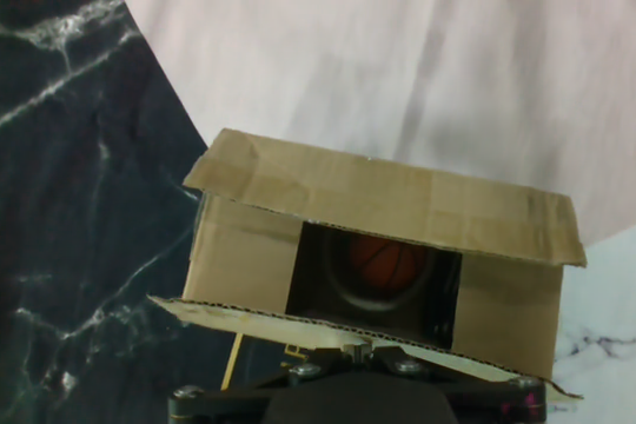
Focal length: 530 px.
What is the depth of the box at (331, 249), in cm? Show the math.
True size ~ 21.0 cm
Edges: (197, 221), (558, 298)
Size in pixels = sqrt((558 - 197)**2 + (298 - 221)**2) = 369 px
Depth = focal length * true size / size in pixels = 530 * 21.0 / 369 = 30.2 cm
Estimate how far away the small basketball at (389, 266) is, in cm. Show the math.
True size ~ 5.3 cm
Edges: (349, 258), (421, 273)
Size in pixels = sqrt((421 - 349)**2 + (273 - 258)**2) = 74 px
Depth = focal length * true size / size in pixels = 530 * 5.3 / 74 = 38.0 cm
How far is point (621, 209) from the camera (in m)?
0.433
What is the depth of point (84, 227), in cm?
44.5
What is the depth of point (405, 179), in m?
0.298
